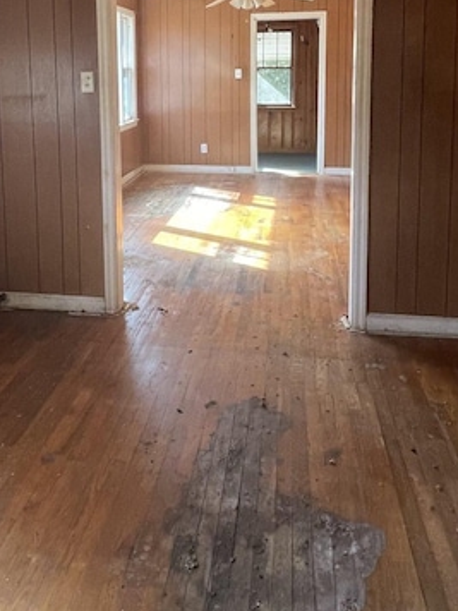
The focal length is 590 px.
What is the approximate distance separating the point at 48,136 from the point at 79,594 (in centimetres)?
226

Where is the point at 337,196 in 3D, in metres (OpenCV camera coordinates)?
(1.13, -1.20, 6.23)

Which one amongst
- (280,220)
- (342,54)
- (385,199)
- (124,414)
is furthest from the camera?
(342,54)

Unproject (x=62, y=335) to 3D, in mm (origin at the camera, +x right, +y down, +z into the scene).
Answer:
(-910, 119, 3310)

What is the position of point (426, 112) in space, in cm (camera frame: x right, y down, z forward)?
(101, -101, 295)

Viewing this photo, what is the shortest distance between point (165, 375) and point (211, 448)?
586mm

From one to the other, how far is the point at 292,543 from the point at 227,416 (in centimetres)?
69

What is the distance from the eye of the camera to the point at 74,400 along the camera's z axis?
2.75 metres

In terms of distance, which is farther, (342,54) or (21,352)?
(342,54)

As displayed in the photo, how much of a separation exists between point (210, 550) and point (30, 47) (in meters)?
2.56

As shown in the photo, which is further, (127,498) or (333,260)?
(333,260)

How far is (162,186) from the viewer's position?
6808 millimetres

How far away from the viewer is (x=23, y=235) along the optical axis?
11.3 feet

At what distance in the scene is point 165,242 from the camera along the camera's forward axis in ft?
15.9

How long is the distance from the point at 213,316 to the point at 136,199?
121 inches

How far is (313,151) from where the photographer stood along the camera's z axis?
973 centimetres

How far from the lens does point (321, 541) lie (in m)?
2.07

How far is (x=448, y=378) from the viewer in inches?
117

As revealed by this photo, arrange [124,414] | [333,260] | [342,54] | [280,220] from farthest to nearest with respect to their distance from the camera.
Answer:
[342,54]
[280,220]
[333,260]
[124,414]

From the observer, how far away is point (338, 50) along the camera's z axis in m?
6.88

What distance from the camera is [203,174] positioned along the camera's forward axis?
7.35 meters

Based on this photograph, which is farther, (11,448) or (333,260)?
(333,260)

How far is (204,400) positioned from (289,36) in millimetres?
7708
